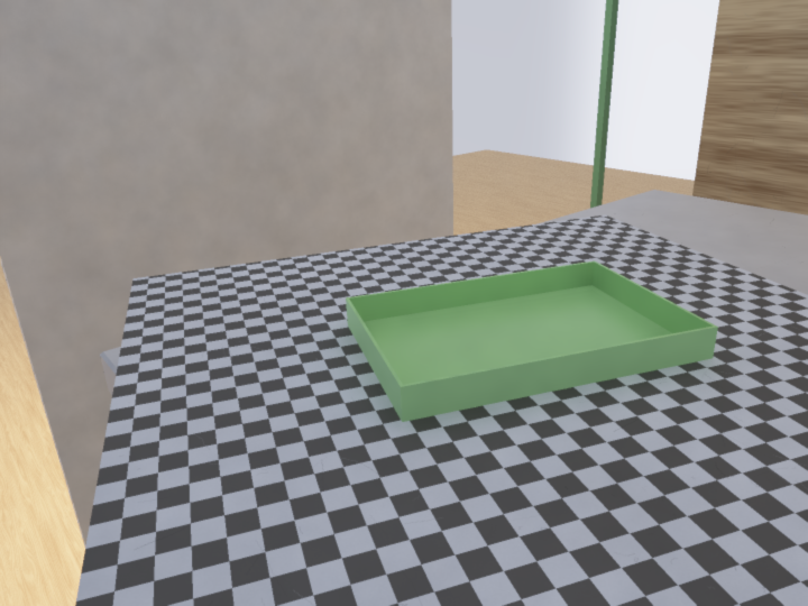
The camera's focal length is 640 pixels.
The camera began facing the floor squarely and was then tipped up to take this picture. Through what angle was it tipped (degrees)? 67°.
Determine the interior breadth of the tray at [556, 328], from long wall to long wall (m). 0.116 m.
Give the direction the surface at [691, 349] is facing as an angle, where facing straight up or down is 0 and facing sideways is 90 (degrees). 90°.
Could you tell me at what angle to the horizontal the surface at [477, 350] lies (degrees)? 0°.
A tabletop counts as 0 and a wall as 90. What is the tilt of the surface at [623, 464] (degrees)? 0°.
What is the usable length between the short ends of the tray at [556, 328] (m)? 0.176 m.
